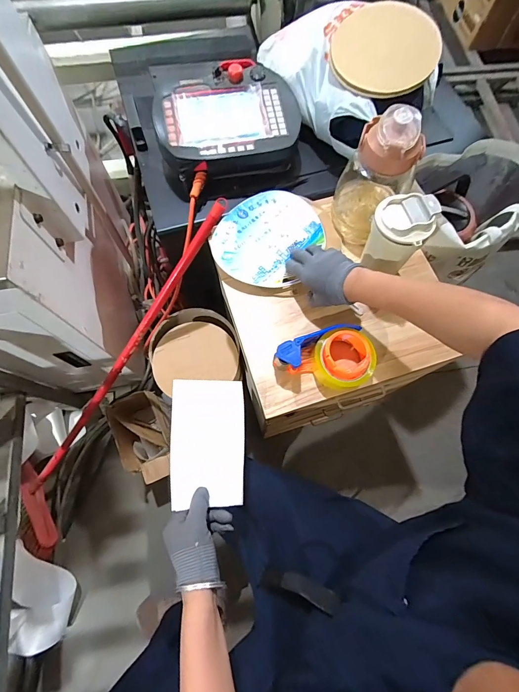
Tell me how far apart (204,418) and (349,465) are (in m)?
0.718

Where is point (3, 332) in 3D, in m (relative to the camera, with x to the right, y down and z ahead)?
(-0.496, -0.025, 0.630)

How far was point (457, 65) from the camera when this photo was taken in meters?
1.604

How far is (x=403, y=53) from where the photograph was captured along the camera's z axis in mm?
604

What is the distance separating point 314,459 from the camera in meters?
1.046

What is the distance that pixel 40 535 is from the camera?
88.3 centimetres

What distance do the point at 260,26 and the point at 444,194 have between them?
57.9 centimetres

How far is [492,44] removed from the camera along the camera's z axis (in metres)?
1.498

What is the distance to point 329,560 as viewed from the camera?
17.78 inches

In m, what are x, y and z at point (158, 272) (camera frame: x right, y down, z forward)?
(-0.311, -0.228, 1.002)

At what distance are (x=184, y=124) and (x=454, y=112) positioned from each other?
24.19 inches

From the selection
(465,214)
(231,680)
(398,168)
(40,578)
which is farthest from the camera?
(40,578)

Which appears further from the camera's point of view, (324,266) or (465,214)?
(465,214)

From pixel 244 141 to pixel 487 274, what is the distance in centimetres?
116.1

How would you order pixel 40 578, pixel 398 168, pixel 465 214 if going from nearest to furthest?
pixel 398 168
pixel 465 214
pixel 40 578

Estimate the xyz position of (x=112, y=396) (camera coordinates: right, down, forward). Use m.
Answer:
(-0.487, 0.168, 1.078)

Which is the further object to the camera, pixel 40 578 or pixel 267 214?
pixel 40 578

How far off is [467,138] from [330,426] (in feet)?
2.718

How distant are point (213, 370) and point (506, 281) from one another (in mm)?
1250

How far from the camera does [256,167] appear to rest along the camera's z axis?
0.651 m

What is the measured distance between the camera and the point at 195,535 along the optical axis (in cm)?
40.8

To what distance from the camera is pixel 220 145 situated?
24.63 inches

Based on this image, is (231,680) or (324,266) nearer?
(231,680)
